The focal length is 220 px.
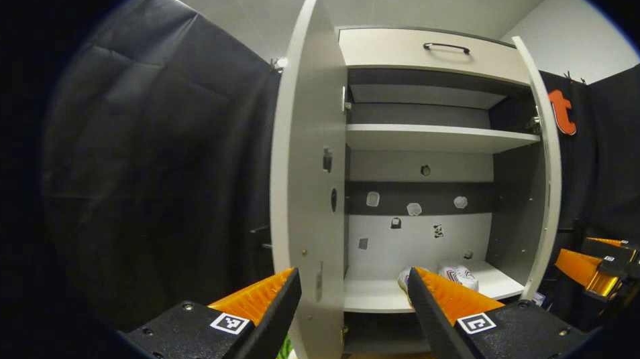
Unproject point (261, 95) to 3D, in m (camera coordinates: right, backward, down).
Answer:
(-0.266, -0.843, -0.407)

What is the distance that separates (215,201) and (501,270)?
0.937 m

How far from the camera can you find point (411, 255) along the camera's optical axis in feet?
2.009

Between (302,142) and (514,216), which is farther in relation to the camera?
(514,216)

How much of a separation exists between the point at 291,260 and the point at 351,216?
50.2cm

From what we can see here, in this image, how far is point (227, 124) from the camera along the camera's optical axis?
678 millimetres

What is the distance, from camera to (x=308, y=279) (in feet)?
0.658

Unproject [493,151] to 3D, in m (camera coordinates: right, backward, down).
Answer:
(0.520, -0.490, -0.099)

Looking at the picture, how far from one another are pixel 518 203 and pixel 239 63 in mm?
1104

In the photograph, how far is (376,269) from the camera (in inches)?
24.61

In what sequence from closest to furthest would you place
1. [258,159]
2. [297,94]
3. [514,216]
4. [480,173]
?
1. [297,94]
2. [514,216]
3. [480,173]
4. [258,159]

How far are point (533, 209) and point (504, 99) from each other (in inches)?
15.02

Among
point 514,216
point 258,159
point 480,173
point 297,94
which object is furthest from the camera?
point 258,159

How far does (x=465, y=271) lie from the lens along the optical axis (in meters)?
0.431

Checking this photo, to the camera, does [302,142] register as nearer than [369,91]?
Yes

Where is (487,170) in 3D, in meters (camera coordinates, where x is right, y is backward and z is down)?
(0.558, -0.562, -0.034)

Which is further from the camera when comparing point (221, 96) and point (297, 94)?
point (221, 96)

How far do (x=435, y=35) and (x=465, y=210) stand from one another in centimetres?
60.4

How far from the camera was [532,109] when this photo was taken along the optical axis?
301 millimetres

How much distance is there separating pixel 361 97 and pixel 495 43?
0.453 meters

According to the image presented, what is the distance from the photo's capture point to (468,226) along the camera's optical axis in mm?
575

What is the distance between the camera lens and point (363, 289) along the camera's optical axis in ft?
1.619

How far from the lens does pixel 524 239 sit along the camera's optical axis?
1.128ft
